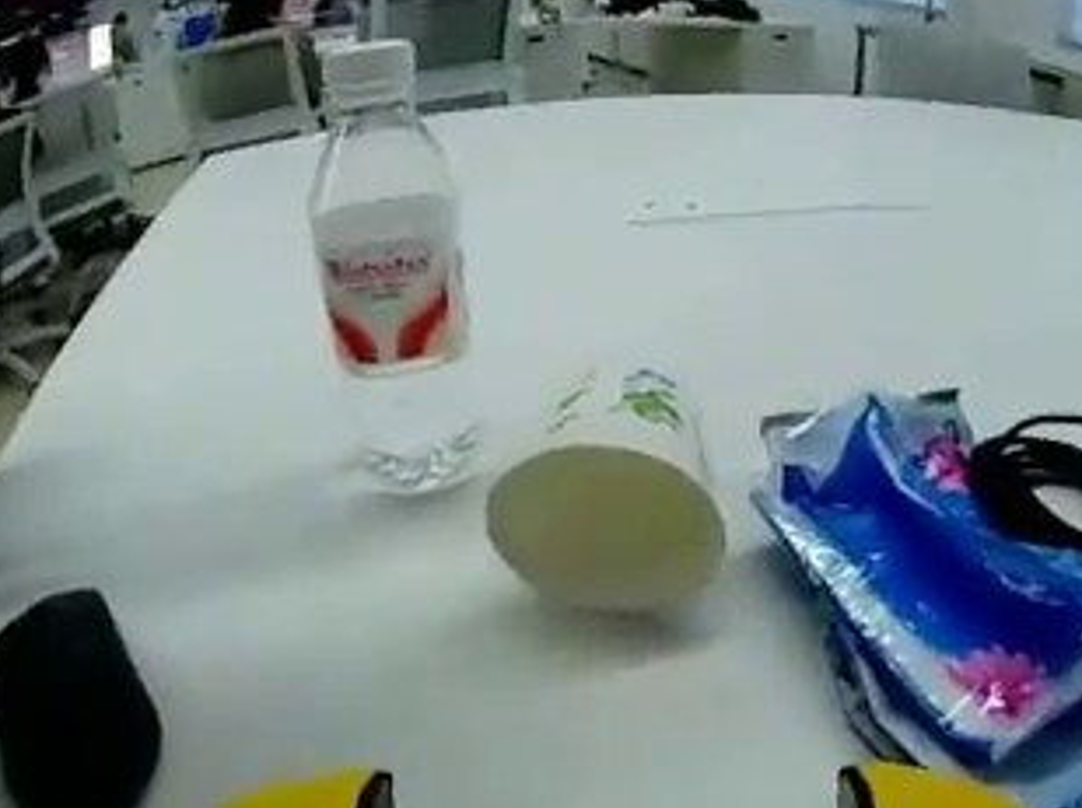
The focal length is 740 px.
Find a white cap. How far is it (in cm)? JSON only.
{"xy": [365, 75], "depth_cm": 21.2}
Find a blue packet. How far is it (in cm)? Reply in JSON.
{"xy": [989, 631], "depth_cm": 20.7}
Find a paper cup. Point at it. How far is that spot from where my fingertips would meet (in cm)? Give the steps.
Where the fingertips would meet: pixel (602, 737), depth ≈ 12.4 cm
Paper cup: pixel (607, 512), depth ≈ 22.5 cm
Forward = object depth - fingertip depth = 22.5 - 12.4 = 10.1 cm
Right of the fingertips ≈ 0.0 cm
Down from the fingertips ≈ -3.2 cm
Total distance = sqrt(forward^2 + right^2 + down^2) = sqrt(10.1^2 + 0.0^2 + (-3.2)^2) = 10.6 cm
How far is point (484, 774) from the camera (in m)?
0.20
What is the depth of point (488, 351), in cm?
39.9
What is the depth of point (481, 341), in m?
0.41
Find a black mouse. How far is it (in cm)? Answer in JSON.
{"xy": [71, 711], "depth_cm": 17.9}
